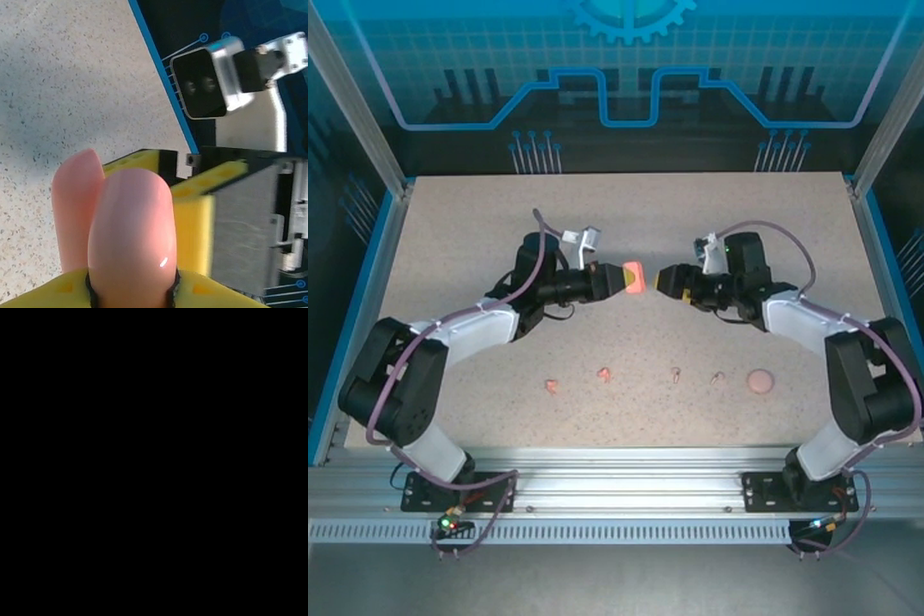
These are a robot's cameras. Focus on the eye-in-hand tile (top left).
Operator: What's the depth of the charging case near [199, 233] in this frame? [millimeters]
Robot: roughly 130 mm
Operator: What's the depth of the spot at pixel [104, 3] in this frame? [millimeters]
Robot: roughly 548 mm
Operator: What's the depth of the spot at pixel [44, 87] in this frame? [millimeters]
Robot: roughly 349 mm
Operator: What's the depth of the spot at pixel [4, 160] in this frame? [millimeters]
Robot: roughly 273 mm
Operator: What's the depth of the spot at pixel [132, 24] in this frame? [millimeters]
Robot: roughly 621 mm
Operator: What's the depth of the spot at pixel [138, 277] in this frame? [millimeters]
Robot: roughly 72 mm
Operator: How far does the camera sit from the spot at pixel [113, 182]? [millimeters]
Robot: roughly 85 mm
